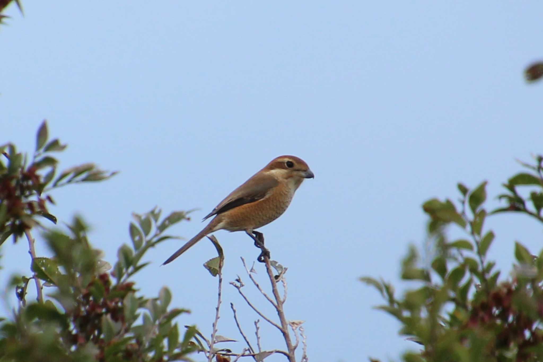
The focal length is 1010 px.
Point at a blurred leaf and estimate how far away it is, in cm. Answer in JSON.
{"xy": [443, 212], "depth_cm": 94.9}
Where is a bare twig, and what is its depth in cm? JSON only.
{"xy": [34, 258], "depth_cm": 102.5}
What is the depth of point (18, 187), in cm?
99.8
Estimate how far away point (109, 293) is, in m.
0.95
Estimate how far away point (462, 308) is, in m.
0.97
